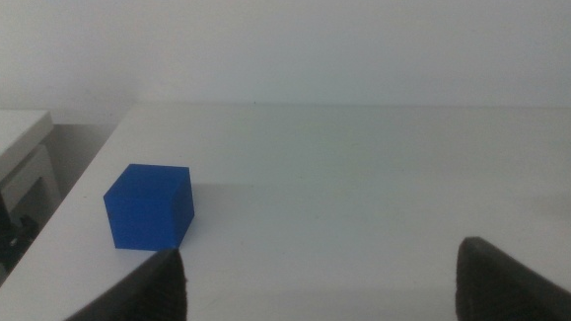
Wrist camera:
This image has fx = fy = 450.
Operator: Width of the blue cube please.
Options: 13 cm | 7 cm
Robot: 7 cm
